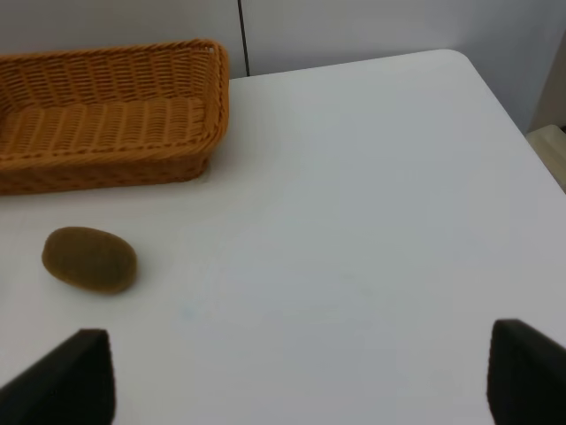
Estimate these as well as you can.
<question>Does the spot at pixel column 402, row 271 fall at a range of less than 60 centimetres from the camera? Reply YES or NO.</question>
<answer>YES</answer>
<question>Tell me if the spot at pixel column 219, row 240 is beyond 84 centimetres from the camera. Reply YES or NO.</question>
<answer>NO</answer>
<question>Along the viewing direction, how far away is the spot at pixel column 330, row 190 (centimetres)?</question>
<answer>52.6 centimetres</answer>
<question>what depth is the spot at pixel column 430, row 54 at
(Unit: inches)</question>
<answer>27.0 inches</answer>
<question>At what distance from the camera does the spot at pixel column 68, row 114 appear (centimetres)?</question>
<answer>63.6 centimetres</answer>
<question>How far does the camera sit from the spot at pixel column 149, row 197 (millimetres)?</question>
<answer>537 millimetres</answer>
